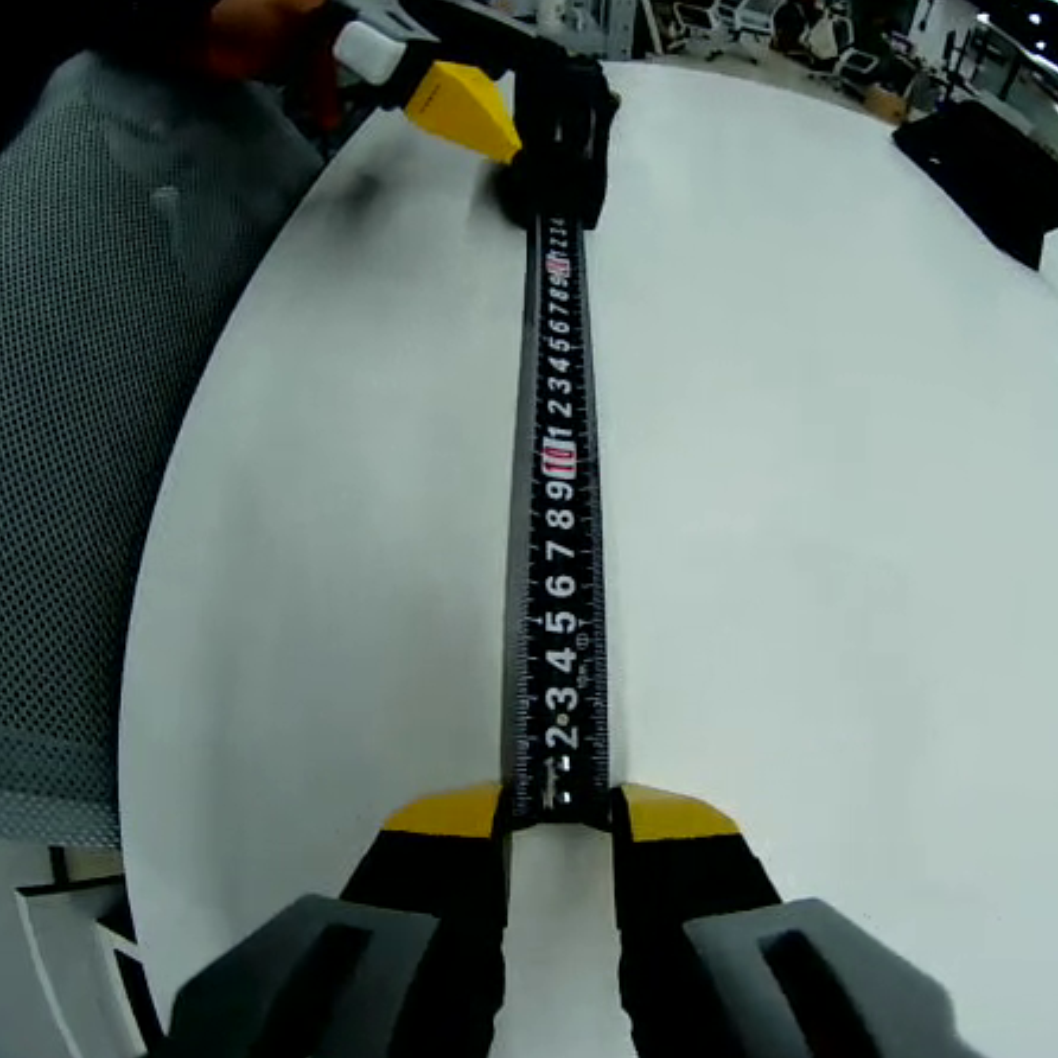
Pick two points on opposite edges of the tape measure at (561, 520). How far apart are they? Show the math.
True size ≈ 2.5 cm
Edges: (513, 520), (598, 520)
Size in pixels = 598 - 513 = 85 px
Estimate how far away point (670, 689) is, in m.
0.135
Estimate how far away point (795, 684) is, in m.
0.134
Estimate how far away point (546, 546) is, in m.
0.142
